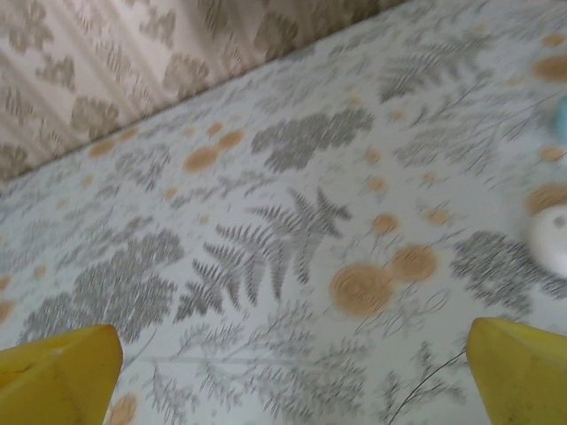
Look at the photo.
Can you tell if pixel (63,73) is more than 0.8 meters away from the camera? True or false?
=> false
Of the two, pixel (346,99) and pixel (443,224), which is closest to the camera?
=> pixel (443,224)
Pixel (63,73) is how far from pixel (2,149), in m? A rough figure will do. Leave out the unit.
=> 0.14
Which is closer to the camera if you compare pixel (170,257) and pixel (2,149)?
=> pixel (170,257)
